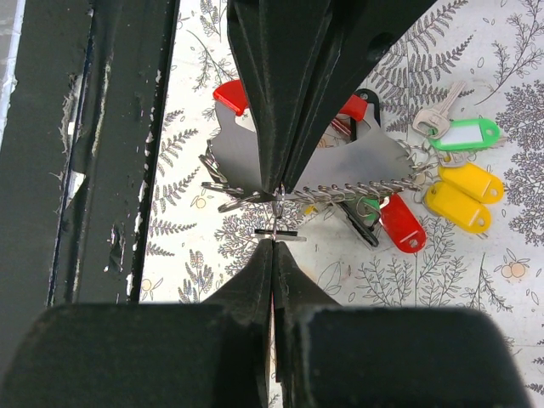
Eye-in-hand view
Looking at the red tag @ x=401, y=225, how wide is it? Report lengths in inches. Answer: 0.9 in.
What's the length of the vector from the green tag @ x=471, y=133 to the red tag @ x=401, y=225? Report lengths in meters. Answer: 0.084 m.
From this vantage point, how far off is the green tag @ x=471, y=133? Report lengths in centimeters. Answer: 23.6 cm.
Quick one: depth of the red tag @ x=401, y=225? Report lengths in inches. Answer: 9.1 in.
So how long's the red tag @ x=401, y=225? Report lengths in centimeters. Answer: 3.9 cm.
